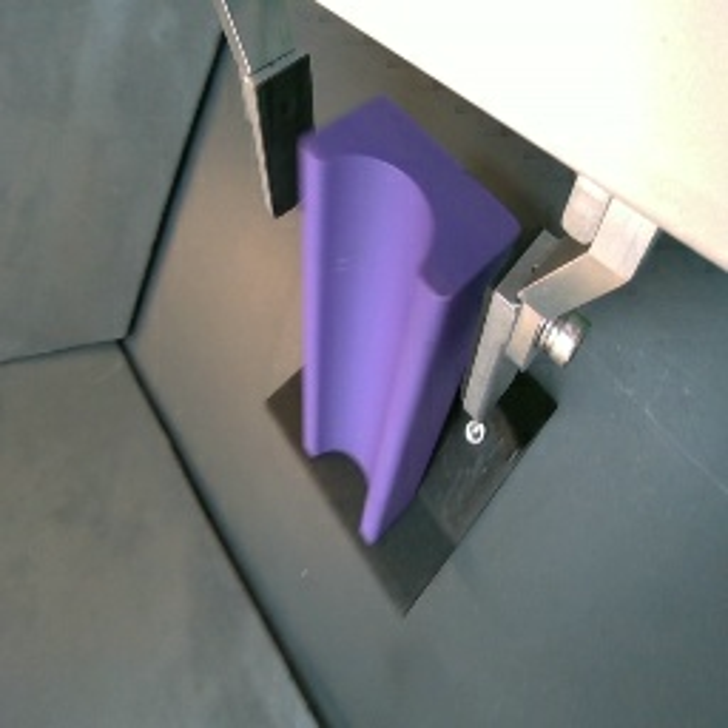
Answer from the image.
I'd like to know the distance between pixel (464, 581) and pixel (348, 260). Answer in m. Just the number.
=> 0.160
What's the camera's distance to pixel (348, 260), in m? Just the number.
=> 0.156
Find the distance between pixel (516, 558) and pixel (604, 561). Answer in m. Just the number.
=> 0.041
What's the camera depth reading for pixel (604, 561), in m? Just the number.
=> 0.206
